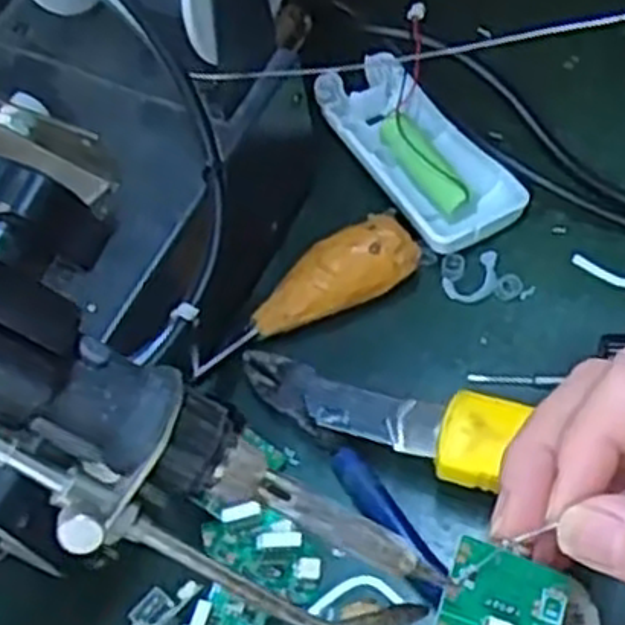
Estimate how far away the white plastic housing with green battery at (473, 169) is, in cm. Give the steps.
Opposite edges: (329, 70), (494, 235)
Actual span across the view ≈ 9.1 cm
Span in the image = √((494 - 329)² + (235 - 70)²) = 233 px
Focal length ≈ 1000 px
Depth = focal length × actual span / span in the image = 1000 × 9.1 / 233 = 39.1 cm
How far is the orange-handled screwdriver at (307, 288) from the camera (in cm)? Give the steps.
Opposite edges: (197, 368), (417, 269)
Actual span across the view ≈ 8.7 cm
Span in the image = √((417 - 197)² + (368 - 269)²) = 241 px
Depth = focal length × actual span / span in the image = 1000 × 8.7 / 241 = 36.1 cm
